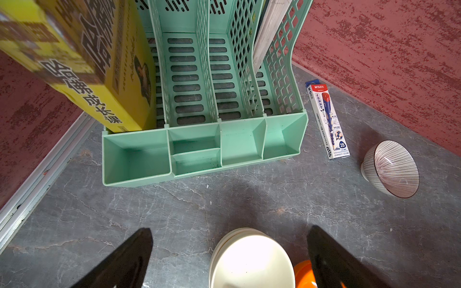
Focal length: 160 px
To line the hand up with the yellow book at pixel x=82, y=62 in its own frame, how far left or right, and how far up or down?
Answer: 10.4 centimetres to the left, 8.4 centimetres up
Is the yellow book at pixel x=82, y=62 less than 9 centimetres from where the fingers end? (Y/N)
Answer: N
